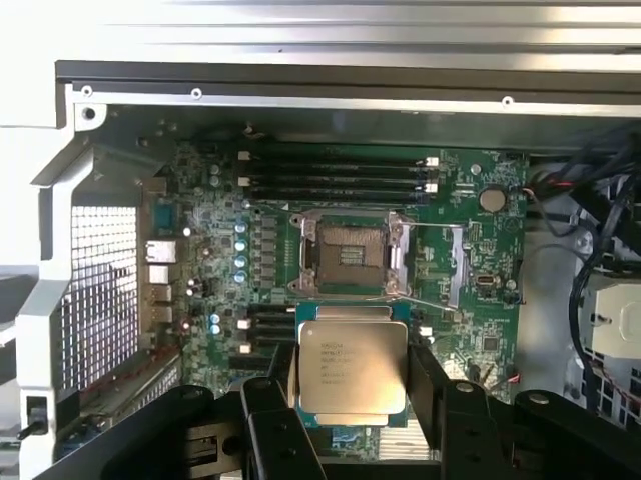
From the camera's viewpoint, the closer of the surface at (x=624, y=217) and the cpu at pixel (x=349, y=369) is the cpu at pixel (x=349, y=369).
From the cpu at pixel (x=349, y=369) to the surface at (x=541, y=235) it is 276 mm.
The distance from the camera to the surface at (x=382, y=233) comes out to 327 mm.
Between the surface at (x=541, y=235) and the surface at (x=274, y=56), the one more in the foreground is the surface at (x=274, y=56).
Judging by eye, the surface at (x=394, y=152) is 322 mm from the camera.
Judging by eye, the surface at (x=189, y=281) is 327 mm from the camera.
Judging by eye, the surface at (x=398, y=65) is 170 mm from the camera.
